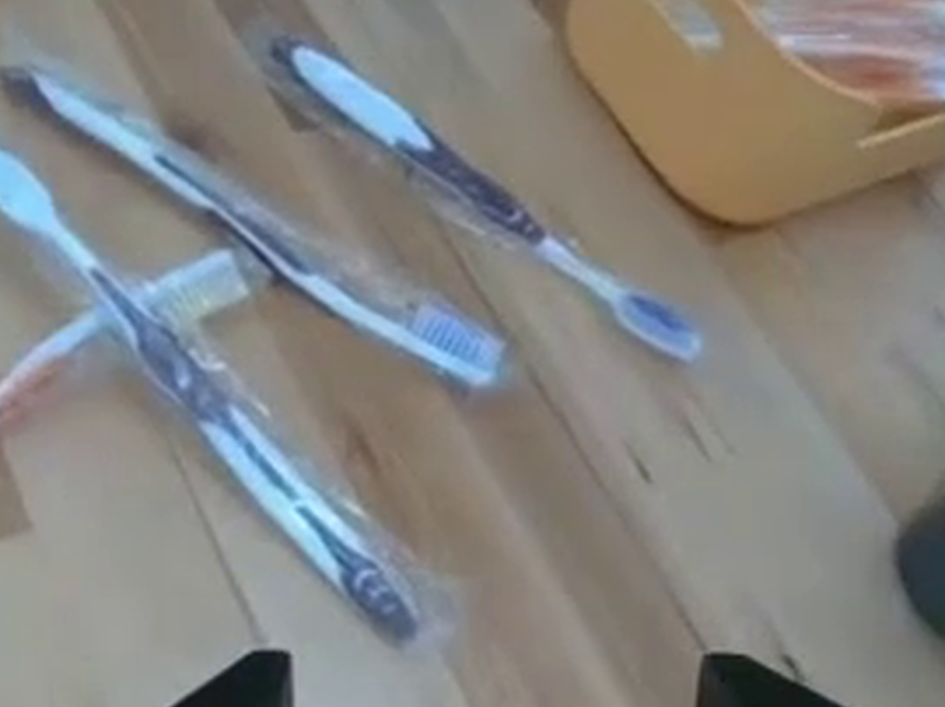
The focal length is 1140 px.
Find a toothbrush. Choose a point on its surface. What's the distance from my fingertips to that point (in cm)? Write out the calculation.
Where the fingertips would meet: at (501, 696), depth ≈ 10.9 cm
Toothbrush: at (313, 68), depth ≈ 39.7 cm
Forward = object depth - fingertip depth = 39.7 - 10.9 = 28.8 cm
Right of the fingertips ≈ -3.8 cm
Down from the fingertips ≈ -17.1 cm
Distance = √(forward² + right² + down²) = √(28.8² + (-3.8)² + (-17.1)²) = 33.7 cm
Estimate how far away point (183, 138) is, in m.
0.373
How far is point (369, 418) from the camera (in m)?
0.340
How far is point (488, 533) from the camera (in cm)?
33.3
